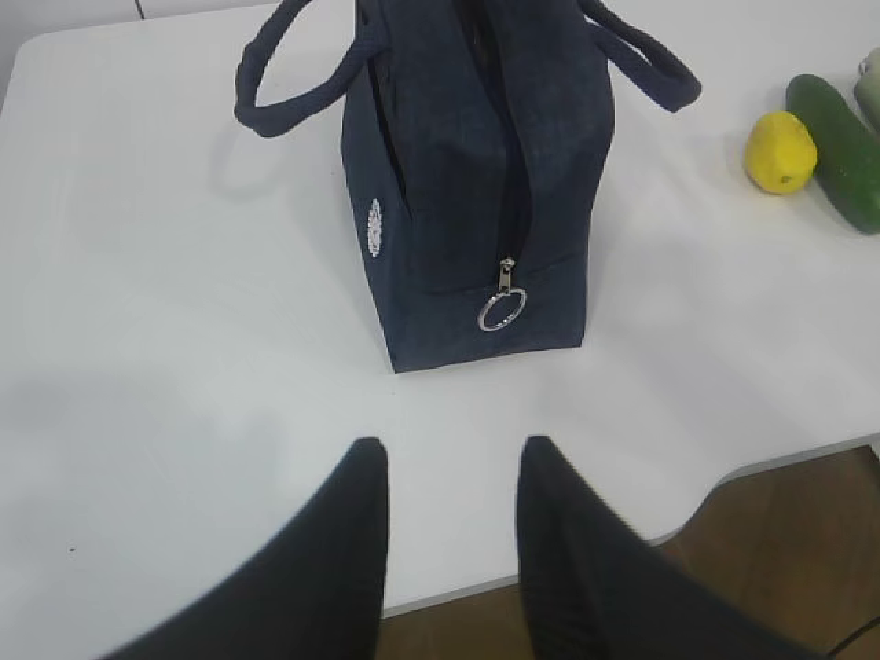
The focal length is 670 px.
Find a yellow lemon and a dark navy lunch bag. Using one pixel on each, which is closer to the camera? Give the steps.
Yellow lemon: pixel (780, 150), depth ≈ 48.3 cm
Dark navy lunch bag: pixel (475, 180), depth ≈ 30.5 cm
Comparison: 30.5 < 48.3
Closer to the camera: dark navy lunch bag
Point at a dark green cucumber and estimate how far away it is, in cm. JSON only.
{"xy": [839, 131], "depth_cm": 48.7}
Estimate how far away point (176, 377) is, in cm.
41.8
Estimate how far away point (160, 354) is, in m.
0.428
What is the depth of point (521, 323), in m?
0.399
